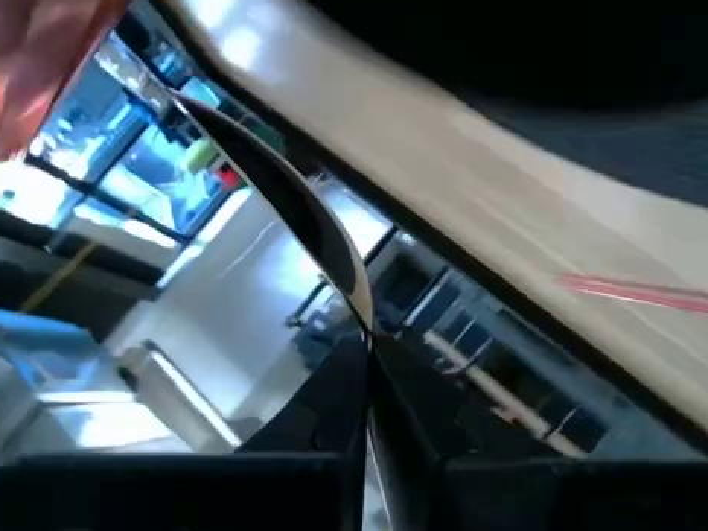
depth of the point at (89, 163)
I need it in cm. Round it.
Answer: 347 cm
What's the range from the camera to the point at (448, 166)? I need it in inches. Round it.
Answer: 14 in
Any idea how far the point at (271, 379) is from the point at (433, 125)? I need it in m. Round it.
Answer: 4.02 m
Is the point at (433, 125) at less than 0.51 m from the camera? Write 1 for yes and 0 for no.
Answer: 1
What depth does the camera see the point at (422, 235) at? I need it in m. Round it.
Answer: 0.54 m
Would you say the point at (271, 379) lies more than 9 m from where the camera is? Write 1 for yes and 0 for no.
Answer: 0
